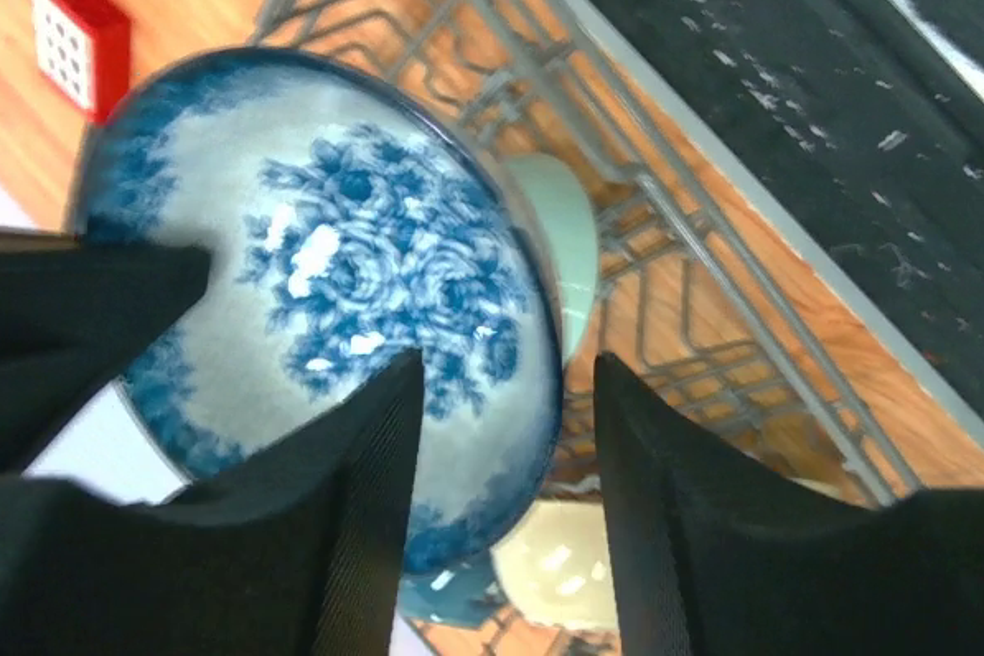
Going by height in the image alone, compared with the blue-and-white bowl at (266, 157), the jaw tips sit lower.
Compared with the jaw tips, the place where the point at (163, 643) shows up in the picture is lower.
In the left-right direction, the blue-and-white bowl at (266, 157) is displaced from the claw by 2.3 inches to the left.
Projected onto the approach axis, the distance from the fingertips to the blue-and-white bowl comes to 1.9 inches.
